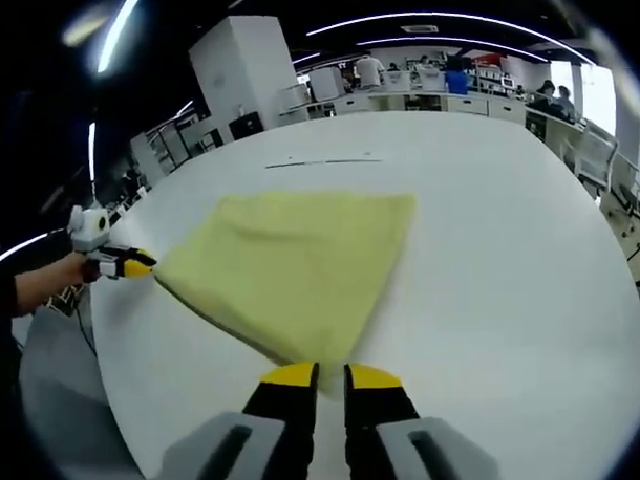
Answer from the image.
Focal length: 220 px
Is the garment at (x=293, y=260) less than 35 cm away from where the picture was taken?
Yep
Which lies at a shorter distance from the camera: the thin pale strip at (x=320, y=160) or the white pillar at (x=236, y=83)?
thin pale strip
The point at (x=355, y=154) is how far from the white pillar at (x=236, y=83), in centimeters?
297.1
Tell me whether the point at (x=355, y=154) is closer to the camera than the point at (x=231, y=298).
Nope
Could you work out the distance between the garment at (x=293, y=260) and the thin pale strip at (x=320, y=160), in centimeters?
28.3
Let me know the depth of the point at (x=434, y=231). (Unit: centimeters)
20.6
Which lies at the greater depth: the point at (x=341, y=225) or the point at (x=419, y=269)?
point at (x=341, y=225)
